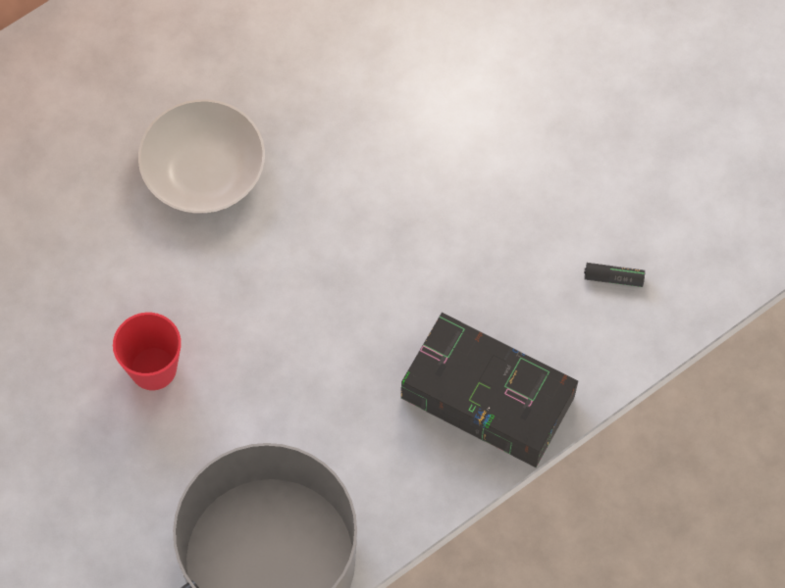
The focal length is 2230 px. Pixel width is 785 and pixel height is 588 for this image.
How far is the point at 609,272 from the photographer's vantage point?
8.678 ft

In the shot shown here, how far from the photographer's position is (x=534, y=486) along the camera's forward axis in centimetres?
353.0

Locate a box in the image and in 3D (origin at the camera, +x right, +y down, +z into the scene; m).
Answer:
[489,389], at (0.110, 0.109, 2.547)

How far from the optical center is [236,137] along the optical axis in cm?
271.9

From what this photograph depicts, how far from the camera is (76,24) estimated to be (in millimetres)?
2794

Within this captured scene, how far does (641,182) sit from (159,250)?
1.931 feet

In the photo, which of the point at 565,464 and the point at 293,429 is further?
the point at 565,464

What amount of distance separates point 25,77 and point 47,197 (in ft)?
0.550

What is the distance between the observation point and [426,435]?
101.86 inches

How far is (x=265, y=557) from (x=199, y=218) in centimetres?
43.3

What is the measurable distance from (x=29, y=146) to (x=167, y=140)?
0.557 feet

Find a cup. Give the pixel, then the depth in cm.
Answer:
[148, 349], 262.2 cm

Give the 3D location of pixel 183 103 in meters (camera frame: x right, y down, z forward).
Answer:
(-0.253, -0.231, 2.706)

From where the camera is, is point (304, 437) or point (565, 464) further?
point (565, 464)

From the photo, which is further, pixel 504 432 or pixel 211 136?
pixel 211 136

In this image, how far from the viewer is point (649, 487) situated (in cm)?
353.0

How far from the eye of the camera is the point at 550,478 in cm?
353.5

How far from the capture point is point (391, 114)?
9.017ft

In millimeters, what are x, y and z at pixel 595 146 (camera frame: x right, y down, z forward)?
(248, -181, 2733)
